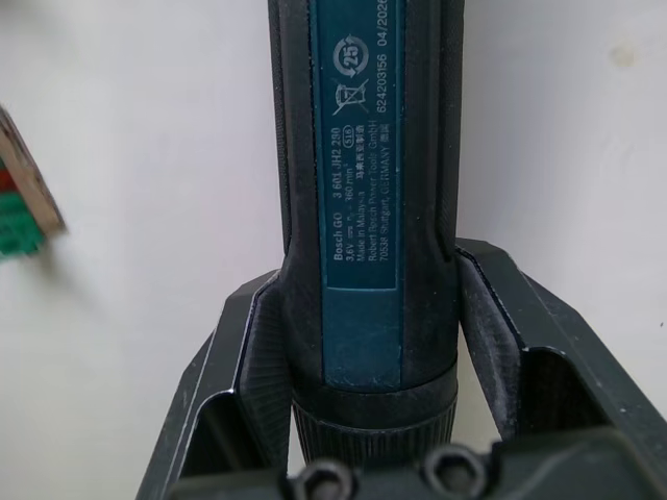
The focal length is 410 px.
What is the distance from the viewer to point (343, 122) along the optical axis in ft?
0.22

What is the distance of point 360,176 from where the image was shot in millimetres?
69

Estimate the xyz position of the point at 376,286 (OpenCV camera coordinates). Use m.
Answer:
(0.008, 0.007, 0.074)

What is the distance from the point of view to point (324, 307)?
3.02 inches

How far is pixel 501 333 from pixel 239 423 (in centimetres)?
4.4

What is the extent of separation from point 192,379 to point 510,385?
0.05 meters

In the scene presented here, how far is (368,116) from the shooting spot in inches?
2.61

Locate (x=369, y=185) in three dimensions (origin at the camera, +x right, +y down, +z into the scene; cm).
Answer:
(0.6, -1.0, 6.9)

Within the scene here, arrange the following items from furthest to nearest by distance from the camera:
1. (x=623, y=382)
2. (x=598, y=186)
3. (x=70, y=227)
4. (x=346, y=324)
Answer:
(x=70, y=227) → (x=598, y=186) → (x=346, y=324) → (x=623, y=382)

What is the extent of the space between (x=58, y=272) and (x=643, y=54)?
17.3 cm

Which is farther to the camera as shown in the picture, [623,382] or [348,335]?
[348,335]

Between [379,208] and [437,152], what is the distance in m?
0.01

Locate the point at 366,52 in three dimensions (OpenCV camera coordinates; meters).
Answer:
(0.005, -0.031, 0.064)

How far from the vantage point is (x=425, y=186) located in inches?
2.74

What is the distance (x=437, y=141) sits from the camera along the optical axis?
0.225 ft

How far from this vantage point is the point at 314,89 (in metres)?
0.07

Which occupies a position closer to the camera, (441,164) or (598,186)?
(441,164)

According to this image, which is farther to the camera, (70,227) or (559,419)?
(70,227)

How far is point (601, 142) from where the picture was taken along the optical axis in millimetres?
95

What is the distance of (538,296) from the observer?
68 mm

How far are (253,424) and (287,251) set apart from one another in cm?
3.2

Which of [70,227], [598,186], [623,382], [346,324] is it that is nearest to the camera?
[623,382]

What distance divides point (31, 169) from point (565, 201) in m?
0.15
